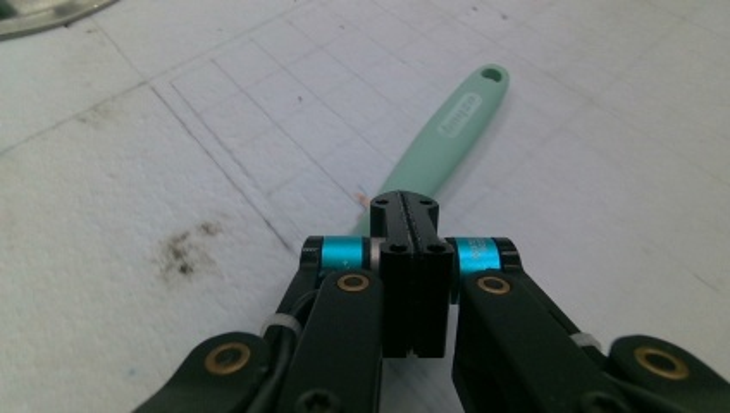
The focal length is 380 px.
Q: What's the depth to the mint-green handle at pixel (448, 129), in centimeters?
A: 12.9
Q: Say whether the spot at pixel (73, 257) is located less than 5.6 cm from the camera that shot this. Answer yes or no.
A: No
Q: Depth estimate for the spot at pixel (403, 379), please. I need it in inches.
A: 3.5
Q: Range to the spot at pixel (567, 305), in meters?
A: 0.104
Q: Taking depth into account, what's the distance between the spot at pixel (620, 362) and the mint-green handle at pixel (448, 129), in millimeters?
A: 90
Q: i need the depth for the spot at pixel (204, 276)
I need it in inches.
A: 4.3
